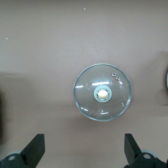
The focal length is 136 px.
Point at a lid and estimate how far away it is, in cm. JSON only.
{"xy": [102, 92], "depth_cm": 50.3}
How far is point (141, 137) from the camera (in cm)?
57.6
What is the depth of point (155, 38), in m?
0.538
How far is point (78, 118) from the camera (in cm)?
57.3
